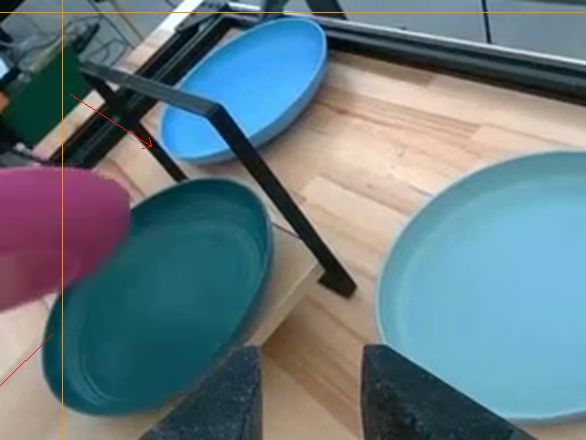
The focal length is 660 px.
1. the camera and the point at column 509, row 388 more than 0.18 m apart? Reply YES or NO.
YES
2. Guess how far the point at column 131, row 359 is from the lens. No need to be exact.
approximately 0.46 m
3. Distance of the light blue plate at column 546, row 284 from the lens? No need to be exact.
approximately 0.40 m
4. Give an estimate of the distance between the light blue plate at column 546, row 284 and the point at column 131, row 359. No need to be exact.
approximately 0.28 m
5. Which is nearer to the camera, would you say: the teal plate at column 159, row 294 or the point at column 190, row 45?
the teal plate at column 159, row 294
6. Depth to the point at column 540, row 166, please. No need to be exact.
approximately 0.45 m
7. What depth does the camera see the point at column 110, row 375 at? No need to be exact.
approximately 0.45 m
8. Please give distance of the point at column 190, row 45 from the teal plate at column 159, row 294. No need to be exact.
approximately 0.47 m
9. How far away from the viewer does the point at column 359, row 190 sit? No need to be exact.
approximately 0.54 m
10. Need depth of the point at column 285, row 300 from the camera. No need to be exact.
approximately 0.43 m
